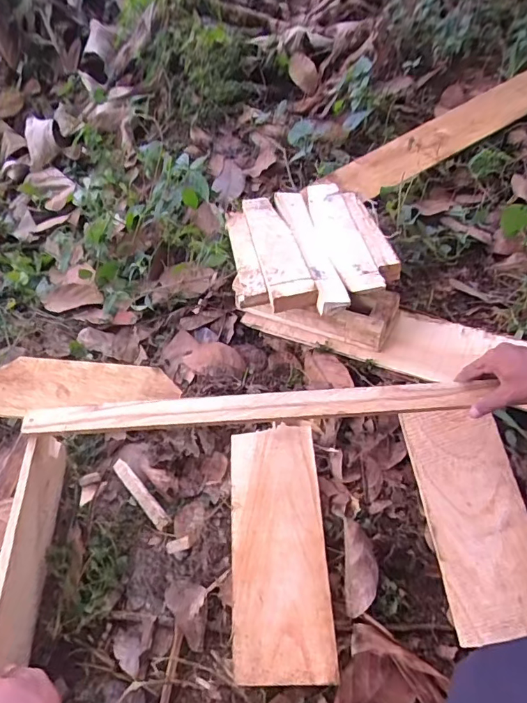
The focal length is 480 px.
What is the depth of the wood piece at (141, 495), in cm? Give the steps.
Edge pixels: (116, 461), (165, 527)
Real span ≈ 11.7 cm
Apparent span = √((165 - 116)² + (527 - 461)²) = 82 px
Distance = focal length · real span / apparent span = 480 · 11.7 / 82 = 68.5 cm
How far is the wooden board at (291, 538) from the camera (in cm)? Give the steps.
Edge pixels: (266, 429), (286, 686)
Real span ≈ 33.7 cm
Apparent span = √((286 - 266)² + (686 - 429)²) = 258 px
Distance = focal length · real span / apparent span = 480 · 33.7 / 258 = 62.7 cm
